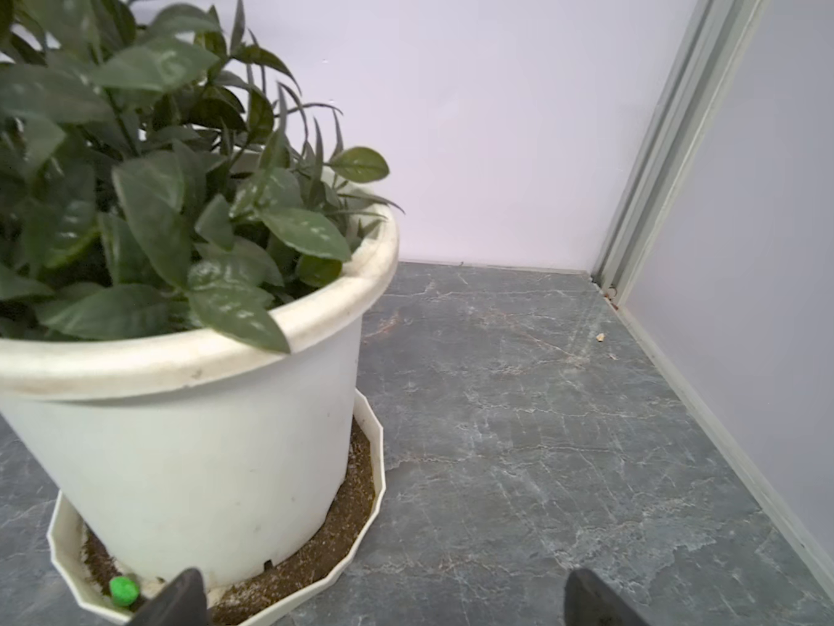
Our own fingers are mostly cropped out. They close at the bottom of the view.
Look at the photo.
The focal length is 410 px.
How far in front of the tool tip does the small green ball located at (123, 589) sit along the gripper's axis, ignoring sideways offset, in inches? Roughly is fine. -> 2 in
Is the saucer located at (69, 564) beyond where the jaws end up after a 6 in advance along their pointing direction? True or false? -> false
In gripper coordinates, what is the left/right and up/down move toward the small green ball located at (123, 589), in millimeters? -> 115 mm left / 78 mm down
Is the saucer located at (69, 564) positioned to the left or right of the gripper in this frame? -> left
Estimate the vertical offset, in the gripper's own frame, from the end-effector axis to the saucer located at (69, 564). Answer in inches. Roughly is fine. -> 3 in down
